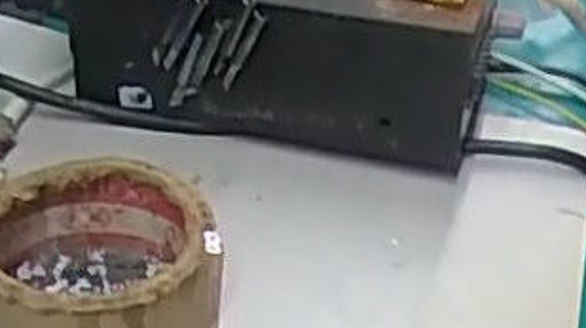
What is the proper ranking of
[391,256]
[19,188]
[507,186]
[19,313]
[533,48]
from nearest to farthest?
[19,313] → [19,188] → [391,256] → [507,186] → [533,48]

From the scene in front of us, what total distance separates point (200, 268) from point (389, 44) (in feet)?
0.457

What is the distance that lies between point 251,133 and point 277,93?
2.6 cm

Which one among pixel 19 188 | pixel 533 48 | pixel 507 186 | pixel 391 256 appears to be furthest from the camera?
pixel 533 48

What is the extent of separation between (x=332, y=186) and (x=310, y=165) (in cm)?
1.5

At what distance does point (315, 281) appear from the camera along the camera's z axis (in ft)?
1.384

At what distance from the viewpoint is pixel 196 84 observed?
1.565ft

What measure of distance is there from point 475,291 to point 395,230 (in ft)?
0.147

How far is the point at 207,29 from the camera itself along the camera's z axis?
18.20 inches

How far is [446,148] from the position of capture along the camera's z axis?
1.556 ft

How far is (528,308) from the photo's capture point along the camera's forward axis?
1.361 feet

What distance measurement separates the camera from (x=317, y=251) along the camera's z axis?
1.428 feet

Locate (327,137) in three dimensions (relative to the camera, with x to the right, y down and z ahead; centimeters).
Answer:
(1.5, -1.2, 48.5)

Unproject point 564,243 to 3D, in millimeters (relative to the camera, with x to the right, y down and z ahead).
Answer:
(111, 33, 448)

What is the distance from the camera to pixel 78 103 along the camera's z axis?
499mm

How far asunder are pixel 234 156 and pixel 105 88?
2.65 inches

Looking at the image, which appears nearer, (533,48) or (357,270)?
(357,270)

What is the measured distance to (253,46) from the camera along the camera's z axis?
46.2 cm

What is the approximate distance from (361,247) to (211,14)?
11.4 cm

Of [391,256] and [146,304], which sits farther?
[391,256]

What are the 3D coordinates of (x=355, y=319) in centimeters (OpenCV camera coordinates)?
(2.3, 5.7, 40.7)

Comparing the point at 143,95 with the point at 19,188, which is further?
the point at 143,95

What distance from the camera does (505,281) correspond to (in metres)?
0.429
